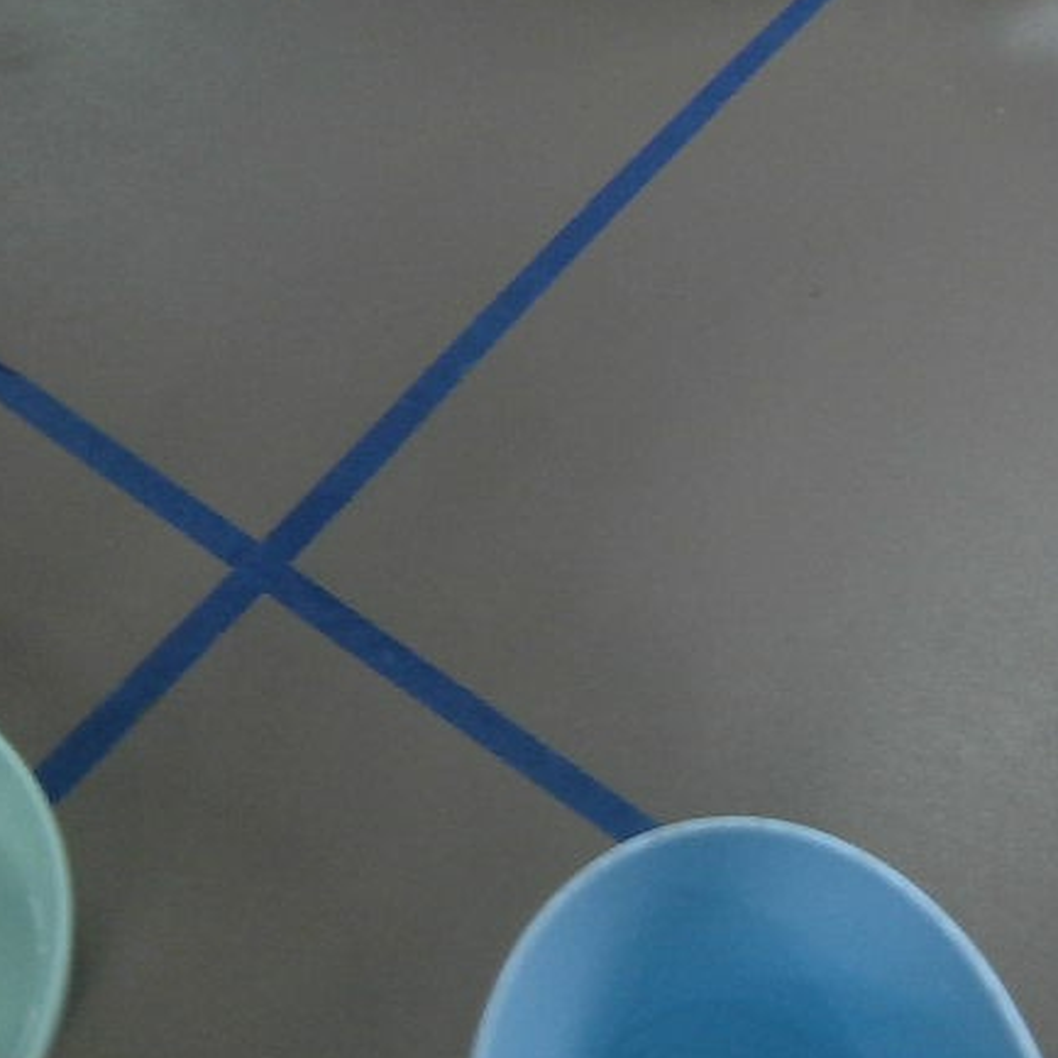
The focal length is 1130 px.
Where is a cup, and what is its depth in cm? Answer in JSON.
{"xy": [824, 966], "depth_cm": 15.7}
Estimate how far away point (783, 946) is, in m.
0.157
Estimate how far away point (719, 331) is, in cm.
35.9
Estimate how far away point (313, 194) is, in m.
0.353
